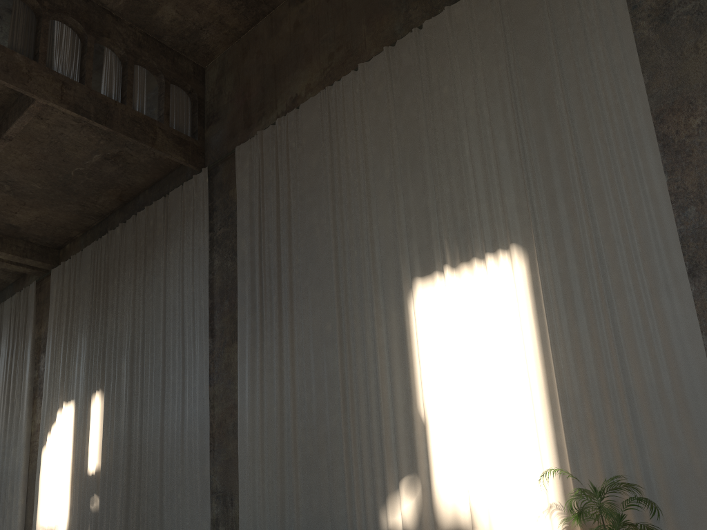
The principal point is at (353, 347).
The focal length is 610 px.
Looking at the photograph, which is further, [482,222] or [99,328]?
[99,328]

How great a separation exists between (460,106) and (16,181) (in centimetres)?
1121

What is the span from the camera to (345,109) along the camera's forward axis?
1074 cm

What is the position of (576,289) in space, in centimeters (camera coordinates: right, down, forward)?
(273, -71, 744)

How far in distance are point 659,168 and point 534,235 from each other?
5.23 feet

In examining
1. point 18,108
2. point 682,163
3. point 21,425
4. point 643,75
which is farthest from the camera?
point 21,425

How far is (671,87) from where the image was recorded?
7240mm

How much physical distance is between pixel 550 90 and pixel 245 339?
22.0 feet

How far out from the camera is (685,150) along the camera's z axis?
7018mm

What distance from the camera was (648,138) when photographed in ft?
23.6

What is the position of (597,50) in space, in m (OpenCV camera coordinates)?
(3.12, -3.80, 7.75)

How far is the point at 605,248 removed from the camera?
7320 mm

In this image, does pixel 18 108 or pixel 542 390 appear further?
pixel 18 108

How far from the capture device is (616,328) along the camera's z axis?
23.1 feet

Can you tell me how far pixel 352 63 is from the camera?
1104 centimetres

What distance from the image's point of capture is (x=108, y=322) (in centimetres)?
1523

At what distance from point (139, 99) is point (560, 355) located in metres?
10.7

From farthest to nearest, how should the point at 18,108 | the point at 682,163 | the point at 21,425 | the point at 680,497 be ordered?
the point at 21,425 > the point at 18,108 > the point at 682,163 > the point at 680,497

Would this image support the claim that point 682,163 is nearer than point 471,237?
Yes

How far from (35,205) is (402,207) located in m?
11.1

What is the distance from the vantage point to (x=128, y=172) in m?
14.6

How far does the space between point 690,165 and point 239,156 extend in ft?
28.3

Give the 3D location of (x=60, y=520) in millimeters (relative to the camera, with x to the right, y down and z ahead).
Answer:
(-7397, 4385, 15313)
